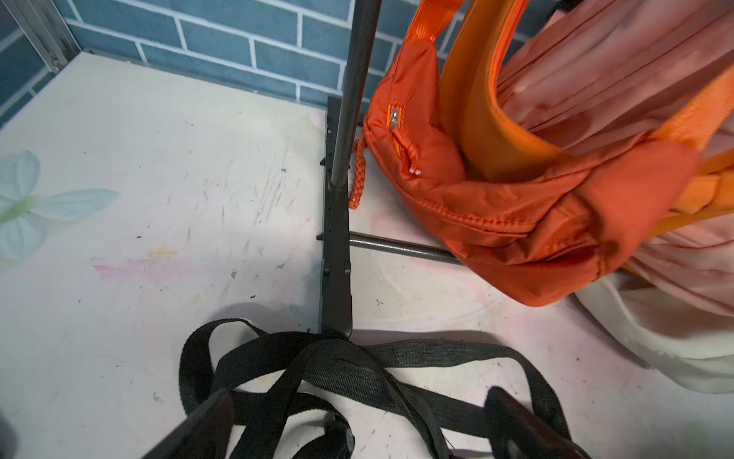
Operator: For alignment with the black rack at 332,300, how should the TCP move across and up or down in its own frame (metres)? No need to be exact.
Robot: 0.02 metres left, 0.05 metres down.
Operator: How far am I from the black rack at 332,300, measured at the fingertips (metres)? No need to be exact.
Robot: 0.13 metres.
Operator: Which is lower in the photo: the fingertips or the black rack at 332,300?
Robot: The fingertips.
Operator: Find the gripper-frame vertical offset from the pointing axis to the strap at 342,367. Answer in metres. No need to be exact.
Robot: 0.09 metres down.
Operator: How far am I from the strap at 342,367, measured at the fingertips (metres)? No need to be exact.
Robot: 0.13 metres.
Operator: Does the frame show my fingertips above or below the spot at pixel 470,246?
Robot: Below.
